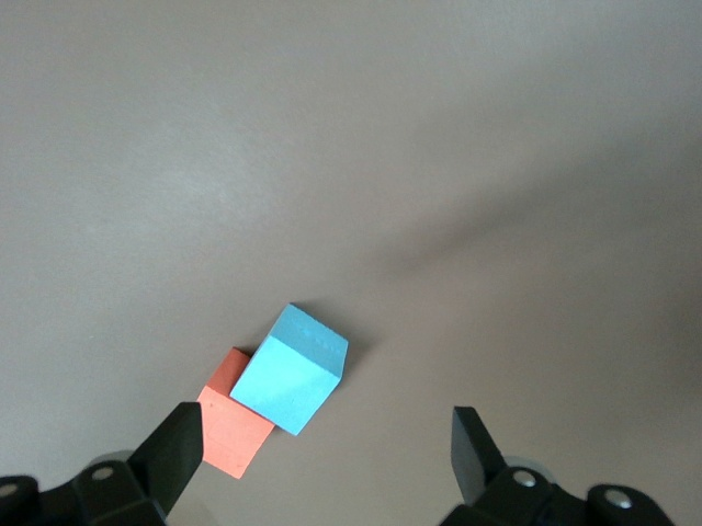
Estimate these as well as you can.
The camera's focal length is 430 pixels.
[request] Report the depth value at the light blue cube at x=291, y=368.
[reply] Its depth is about 29.9 centimetres.
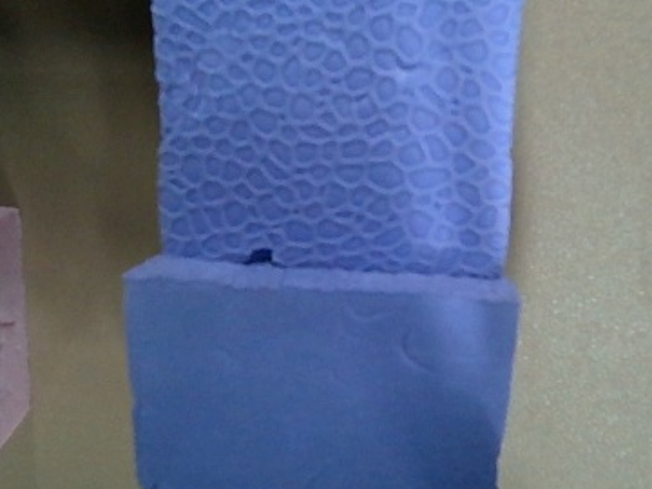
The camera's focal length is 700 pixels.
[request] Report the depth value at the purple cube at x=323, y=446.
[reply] Its depth is about 10.9 centimetres.
